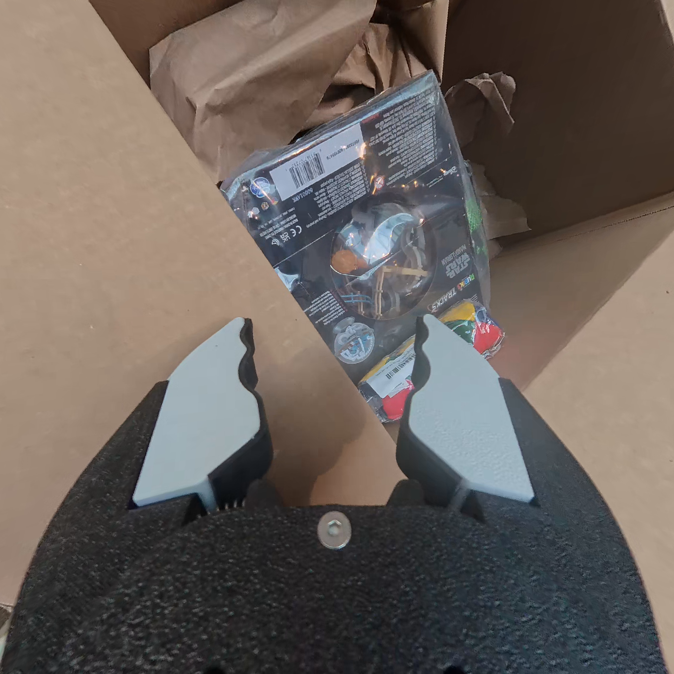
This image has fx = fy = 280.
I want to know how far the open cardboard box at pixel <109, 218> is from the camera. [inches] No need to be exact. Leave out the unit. 5
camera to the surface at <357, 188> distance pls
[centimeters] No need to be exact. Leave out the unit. 23
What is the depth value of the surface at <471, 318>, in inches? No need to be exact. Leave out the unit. 10
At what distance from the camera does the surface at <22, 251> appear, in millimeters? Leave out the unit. 116
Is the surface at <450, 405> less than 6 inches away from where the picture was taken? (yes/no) Yes.
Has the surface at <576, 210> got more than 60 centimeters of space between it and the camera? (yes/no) No.
